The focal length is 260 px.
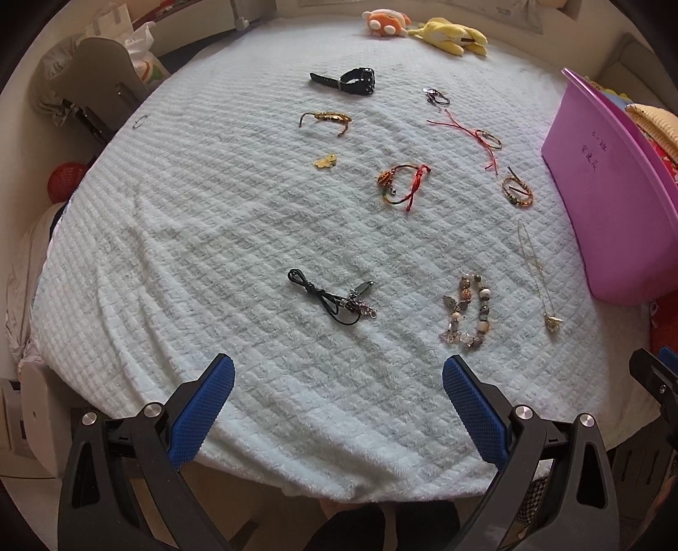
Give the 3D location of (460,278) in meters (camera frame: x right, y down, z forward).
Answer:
(0.124, -0.005, 0.245)

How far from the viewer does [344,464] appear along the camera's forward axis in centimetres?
18.2

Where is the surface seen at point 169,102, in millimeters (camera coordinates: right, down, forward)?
(-423, -452, 423)

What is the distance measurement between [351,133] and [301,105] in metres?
0.126

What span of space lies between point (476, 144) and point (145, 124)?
0.692m

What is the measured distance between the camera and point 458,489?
0.165 metres

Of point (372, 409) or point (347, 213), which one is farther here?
point (347, 213)

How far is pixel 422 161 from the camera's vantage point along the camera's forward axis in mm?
300

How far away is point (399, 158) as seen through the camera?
0.301 metres

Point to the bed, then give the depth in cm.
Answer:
(203,221), 27.7 cm

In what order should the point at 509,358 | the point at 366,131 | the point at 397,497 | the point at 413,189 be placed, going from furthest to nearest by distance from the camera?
the point at 366,131
the point at 413,189
the point at 509,358
the point at 397,497

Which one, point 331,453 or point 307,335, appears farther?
point 307,335

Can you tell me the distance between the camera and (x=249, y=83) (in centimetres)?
41.3

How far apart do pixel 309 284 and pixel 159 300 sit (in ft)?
0.569

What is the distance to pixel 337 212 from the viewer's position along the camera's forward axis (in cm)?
27.0

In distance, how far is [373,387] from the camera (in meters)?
0.209

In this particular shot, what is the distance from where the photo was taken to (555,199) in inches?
11.02

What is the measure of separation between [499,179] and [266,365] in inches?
14.59
